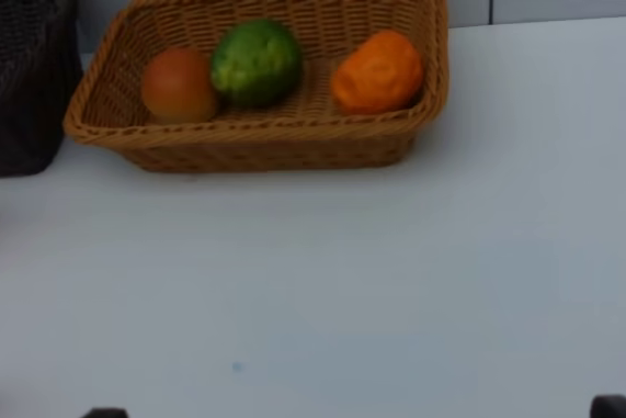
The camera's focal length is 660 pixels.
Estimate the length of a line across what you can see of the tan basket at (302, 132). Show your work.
Actual size ≈ 30.2 cm
Opposite edges: (79, 86), (447, 86)
Apparent size = 447 - 79 = 368 px
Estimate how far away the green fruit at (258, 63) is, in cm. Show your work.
Actual size ≈ 7.8 cm
Opposite edges: (212, 63), (302, 63)
Apparent size = 302 - 212 = 90 px
Distance from the camera = focal length * actual size / apparent size = 660 * 7.8 / 90 = 57.2 cm
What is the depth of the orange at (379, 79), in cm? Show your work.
Actual size ≈ 7.3 cm
Opposite edges: (343, 111), (415, 48)
Apparent size = sqrt((415 - 343)^2 + (111 - 48)^2) = 96 px
Distance from the camera = focal length * actual size / apparent size = 660 * 7.3 / 96 = 50.2 cm
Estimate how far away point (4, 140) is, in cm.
55.5
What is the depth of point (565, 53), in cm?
60.9
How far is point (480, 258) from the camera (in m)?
0.471
